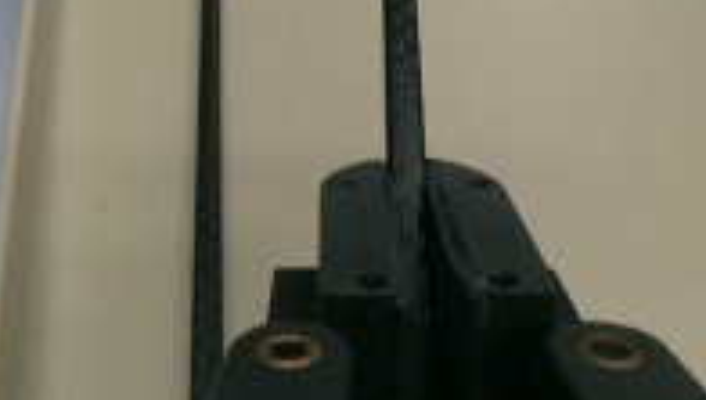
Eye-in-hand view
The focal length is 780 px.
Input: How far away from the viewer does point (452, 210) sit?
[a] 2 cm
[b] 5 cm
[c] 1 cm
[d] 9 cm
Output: d
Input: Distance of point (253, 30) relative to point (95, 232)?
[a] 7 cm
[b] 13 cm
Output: a
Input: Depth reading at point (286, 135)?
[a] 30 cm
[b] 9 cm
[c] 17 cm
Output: c
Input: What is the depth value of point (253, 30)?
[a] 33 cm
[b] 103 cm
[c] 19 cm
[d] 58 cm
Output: c
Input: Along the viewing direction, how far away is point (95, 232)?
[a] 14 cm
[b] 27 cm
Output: a
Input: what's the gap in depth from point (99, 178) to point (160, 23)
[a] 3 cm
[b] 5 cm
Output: a
